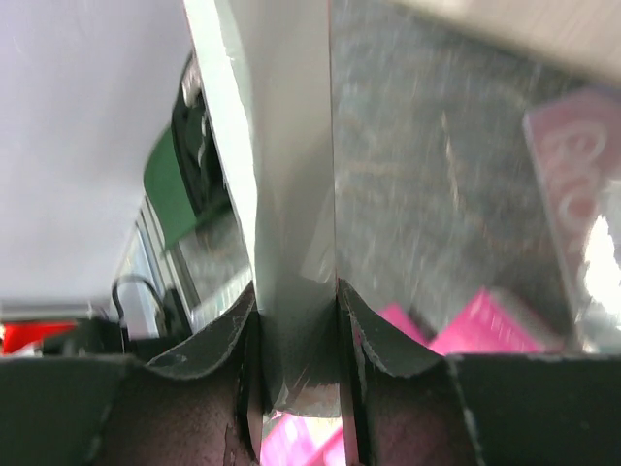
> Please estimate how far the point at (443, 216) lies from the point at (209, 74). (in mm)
Best guess: 187 millimeters.
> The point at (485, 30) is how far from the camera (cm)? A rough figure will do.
Looks like 16 centimeters.
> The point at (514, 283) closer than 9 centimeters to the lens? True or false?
False
